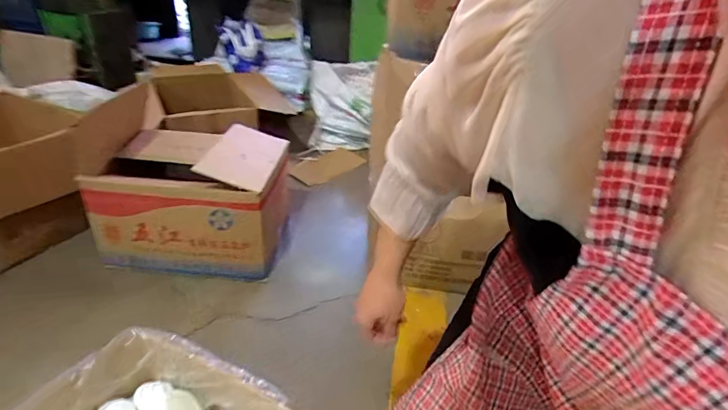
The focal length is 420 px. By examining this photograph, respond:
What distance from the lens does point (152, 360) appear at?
2.746 feet

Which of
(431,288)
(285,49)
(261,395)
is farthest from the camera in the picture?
(285,49)

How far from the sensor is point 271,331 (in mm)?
1296

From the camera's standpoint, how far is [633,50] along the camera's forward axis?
173 mm

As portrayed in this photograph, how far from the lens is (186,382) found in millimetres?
817

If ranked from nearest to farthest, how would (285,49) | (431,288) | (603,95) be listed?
(603,95)
(431,288)
(285,49)

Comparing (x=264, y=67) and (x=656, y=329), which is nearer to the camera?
(x=656, y=329)

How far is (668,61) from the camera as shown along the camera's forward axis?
0.538ft

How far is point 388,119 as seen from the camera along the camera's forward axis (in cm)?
127.7

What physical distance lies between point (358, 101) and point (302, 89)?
365 mm

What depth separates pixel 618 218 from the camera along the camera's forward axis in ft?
0.65

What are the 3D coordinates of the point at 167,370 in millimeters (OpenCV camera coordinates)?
(-378, 318, 811)

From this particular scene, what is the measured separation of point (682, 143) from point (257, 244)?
4.202 ft

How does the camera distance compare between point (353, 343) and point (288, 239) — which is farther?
point (288, 239)

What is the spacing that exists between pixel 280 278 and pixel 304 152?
3.050ft

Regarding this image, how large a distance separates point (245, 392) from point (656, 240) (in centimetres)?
72.4

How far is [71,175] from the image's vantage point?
1304 millimetres

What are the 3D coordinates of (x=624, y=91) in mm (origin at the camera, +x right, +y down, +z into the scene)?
(110, -48, 178)

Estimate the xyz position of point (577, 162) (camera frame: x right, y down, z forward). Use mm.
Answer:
(103, -21, 203)

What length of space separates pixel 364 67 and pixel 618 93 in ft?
8.26

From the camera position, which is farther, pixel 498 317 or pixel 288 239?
pixel 288 239

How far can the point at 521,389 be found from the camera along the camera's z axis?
503 millimetres

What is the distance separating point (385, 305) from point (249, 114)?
1481 millimetres
